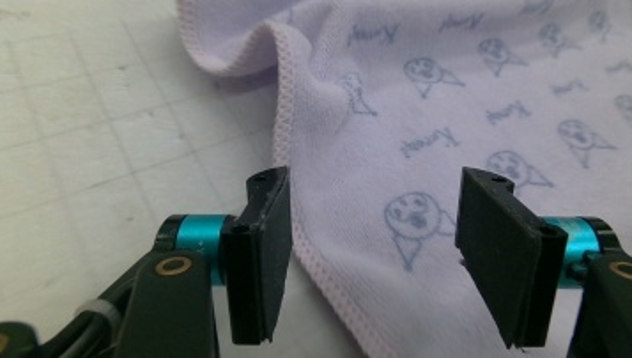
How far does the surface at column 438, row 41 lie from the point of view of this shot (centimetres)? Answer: 18.4 cm
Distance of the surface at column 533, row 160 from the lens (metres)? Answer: 0.166 m
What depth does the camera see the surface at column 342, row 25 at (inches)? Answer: 6.3 in
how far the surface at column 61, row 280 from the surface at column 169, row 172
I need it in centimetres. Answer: 4.2 cm
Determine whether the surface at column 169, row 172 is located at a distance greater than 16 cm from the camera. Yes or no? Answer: no
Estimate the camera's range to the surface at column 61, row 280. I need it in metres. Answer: 0.106 m
